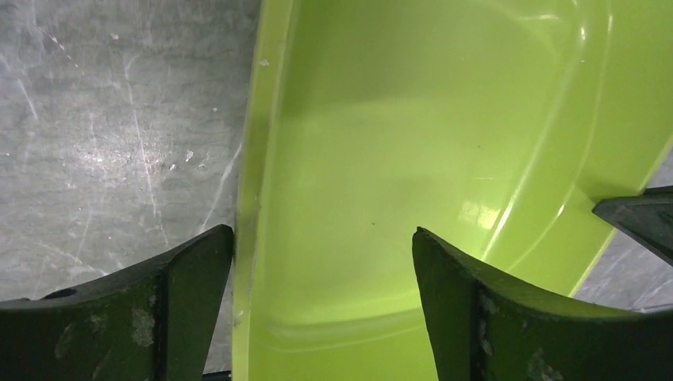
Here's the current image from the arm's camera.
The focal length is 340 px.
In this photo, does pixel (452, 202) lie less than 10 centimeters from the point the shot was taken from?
No.

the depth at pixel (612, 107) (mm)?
250 millimeters.

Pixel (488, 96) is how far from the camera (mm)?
251 millimeters.

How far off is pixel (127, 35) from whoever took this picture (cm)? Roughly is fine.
17 centimeters.

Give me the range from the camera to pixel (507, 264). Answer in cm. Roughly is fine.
32 centimeters.

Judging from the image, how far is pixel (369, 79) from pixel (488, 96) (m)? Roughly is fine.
0.10 meters.

